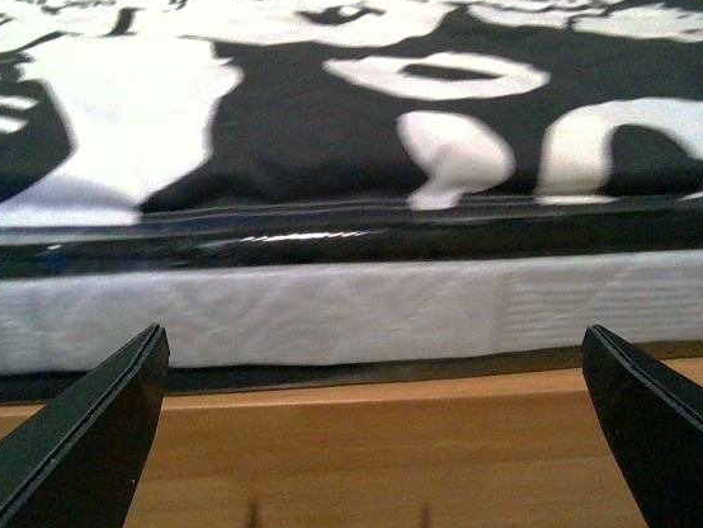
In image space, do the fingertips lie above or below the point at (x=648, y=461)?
Above.
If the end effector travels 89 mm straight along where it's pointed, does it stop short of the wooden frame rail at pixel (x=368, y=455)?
No.
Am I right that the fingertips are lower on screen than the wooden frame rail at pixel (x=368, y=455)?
No.
